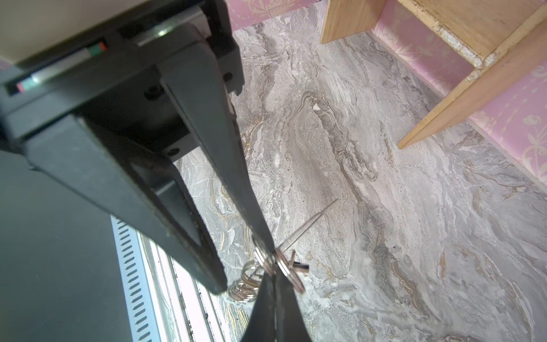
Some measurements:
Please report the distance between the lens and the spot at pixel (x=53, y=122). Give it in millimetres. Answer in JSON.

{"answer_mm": 62}

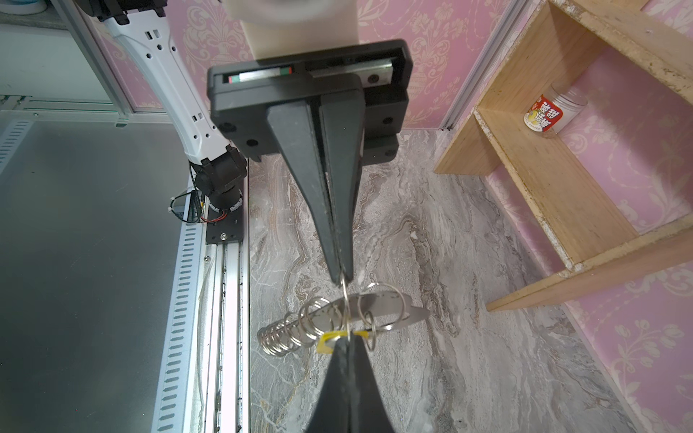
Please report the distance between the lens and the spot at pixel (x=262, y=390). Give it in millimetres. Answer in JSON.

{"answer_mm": 393}

